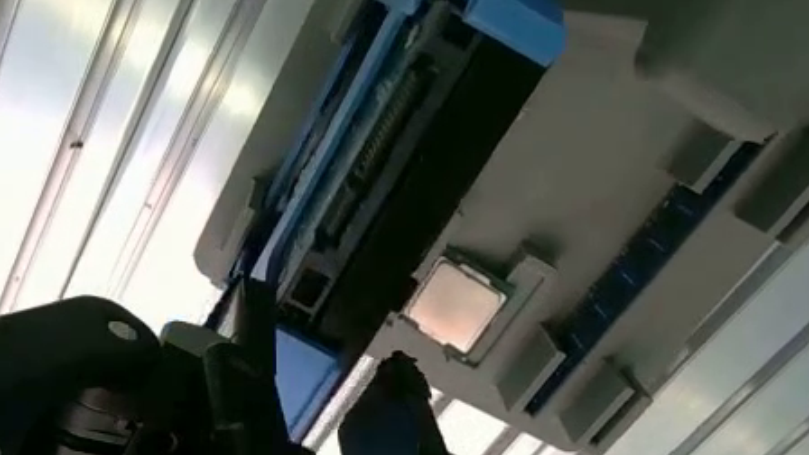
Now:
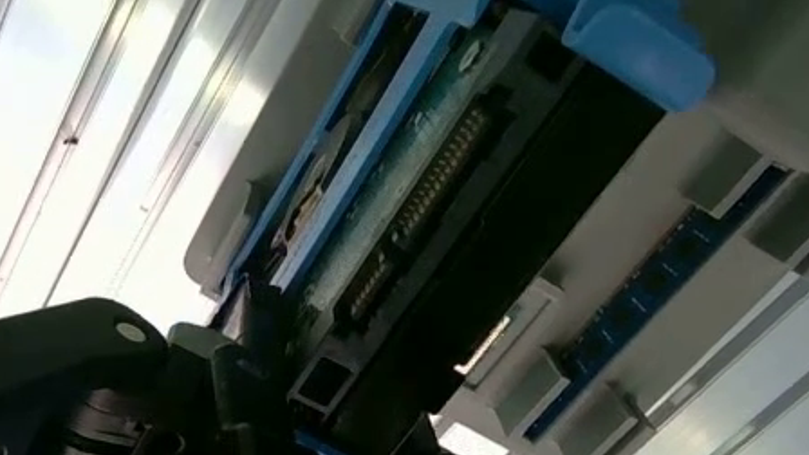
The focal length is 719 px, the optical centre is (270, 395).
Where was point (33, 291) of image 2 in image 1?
[47, 289]
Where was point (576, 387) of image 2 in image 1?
[573, 361]
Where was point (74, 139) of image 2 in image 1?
[80, 143]
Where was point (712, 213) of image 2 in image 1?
[693, 188]
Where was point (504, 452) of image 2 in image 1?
[504, 426]
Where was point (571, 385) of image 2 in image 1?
[568, 359]
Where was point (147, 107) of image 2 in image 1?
[147, 110]
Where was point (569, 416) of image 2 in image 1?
[567, 389]
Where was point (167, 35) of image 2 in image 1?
[161, 40]
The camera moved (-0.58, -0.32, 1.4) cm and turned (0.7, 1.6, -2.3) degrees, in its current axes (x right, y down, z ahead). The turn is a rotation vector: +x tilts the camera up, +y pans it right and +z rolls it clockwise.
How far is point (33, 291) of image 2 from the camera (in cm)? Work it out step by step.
Same point in image 1: (47, 289)
Lens distortion: small
With the camera's turn undone = (47, 289) rotated by (-0.7, -1.6, 2.3) degrees = (30, 288)
Parallax in x = 30 - 33 = -3 px, too small to triangulate
Depth ≈ 30.6 cm
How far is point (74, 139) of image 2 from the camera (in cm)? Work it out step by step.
Same point in image 1: (80, 143)
Lens distortion: small
With the camera's turn undone = (80, 143) rotated by (-0.7, -1.6, 2.3) degrees = (69, 143)
Parallax in x = 69 - 74 = -5 px, too small to triangulate
Depth ≈ 27.2 cm
